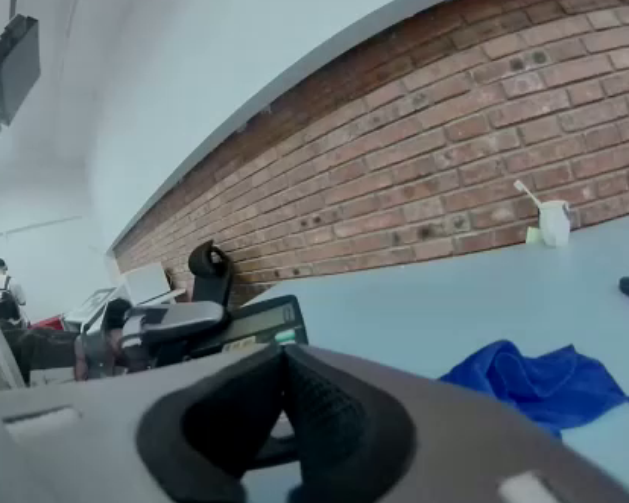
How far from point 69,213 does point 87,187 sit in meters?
0.482

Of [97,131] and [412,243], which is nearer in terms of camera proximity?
[412,243]

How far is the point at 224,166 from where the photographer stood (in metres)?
1.006

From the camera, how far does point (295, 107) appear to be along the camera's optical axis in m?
0.736

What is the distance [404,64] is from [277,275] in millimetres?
911

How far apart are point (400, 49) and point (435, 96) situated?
17.7 centimetres

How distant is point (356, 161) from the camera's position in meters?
0.697

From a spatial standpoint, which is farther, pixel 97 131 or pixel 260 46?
pixel 97 131

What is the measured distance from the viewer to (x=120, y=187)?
60.45 inches

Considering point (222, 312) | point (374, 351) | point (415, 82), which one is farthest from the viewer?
point (415, 82)

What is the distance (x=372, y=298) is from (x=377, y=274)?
0.161 meters

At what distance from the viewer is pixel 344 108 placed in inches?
25.92

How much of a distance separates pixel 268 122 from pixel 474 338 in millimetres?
913

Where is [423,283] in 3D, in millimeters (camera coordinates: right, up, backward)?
(269, -81, -555)

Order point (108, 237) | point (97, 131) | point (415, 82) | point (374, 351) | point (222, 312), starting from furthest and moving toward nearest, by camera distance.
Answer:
1. point (108, 237)
2. point (97, 131)
3. point (415, 82)
4. point (374, 351)
5. point (222, 312)

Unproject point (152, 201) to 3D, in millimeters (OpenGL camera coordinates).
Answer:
(-1111, 335, -1331)

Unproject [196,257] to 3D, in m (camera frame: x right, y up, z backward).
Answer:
(-0.592, -0.038, -1.073)

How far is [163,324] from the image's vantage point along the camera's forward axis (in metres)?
0.192

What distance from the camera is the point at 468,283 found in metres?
0.472

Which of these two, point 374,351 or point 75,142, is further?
point 75,142

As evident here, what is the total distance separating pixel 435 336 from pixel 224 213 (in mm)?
1040

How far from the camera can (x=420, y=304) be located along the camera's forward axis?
474mm

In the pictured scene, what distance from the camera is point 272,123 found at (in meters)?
0.805
